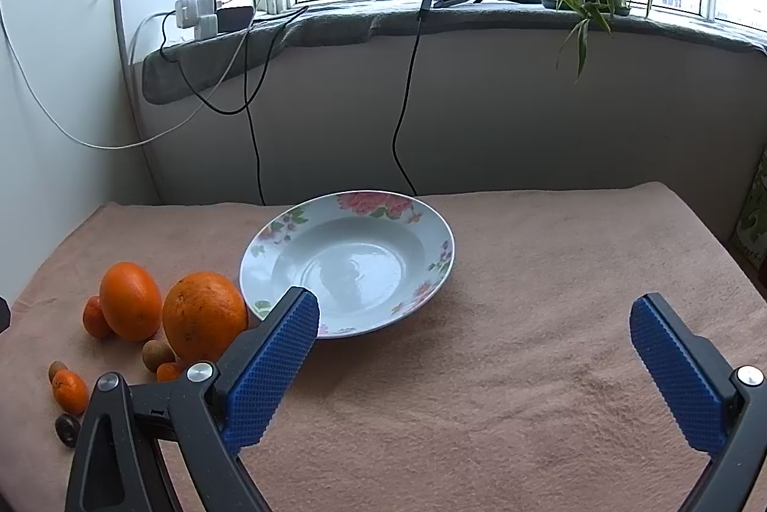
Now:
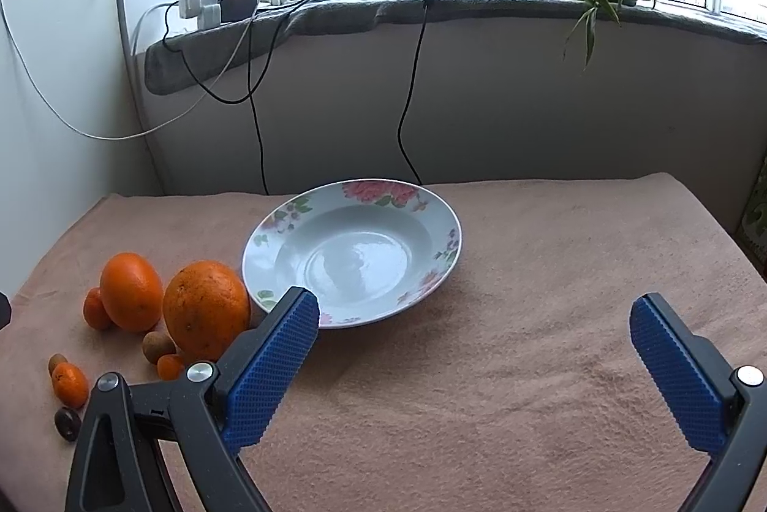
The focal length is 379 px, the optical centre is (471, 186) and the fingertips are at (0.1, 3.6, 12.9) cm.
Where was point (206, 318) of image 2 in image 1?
[205, 328]
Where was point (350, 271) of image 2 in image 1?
[345, 281]
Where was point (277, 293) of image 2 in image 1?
[275, 299]
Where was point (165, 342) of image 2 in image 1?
[164, 351]
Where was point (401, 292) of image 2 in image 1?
[395, 303]
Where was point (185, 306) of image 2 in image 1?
[184, 316]
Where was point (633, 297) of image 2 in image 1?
[629, 300]
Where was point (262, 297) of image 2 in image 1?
[259, 308]
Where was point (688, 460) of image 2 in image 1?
[678, 466]
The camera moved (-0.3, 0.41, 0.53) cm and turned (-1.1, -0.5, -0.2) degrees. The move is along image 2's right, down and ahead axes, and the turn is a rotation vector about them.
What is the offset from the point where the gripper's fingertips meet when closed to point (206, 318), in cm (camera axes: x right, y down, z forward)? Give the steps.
In image 1: (205, 328)
Lens distortion: too large to triangulate
Estimated depth ≈ 19.2 cm
Right of the camera ≈ -17.4 cm
Down from the camera ≈ 8.7 cm
From the fingertips = (right, down, depth) - fingertips = (-17.4, 8.7, 19.2) - (0.1, 3.6, 12.9) = (-17.5, 5.1, 6.3) cm
Between the fingers? no
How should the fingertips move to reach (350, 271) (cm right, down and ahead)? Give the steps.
In image 1: (345, 281)
Lens distortion: small
With the camera's turn undone = (345, 281) rotated by (1.1, 0.5, 0.2) degrees = (349, 273)
Disparity in y = 273 - 271 = 2 px, too small to triangulate
Estimated depth ≈ 29.6 cm
Right of the camera ≈ -10.0 cm
Down from the camera ≈ 7.0 cm
From the fingertips = (right, down, depth) - fingertips = (-10.0, 7.0, 29.6) - (0.1, 3.6, 12.9) = (-10.1, 3.4, 16.7) cm
Between the fingers? no
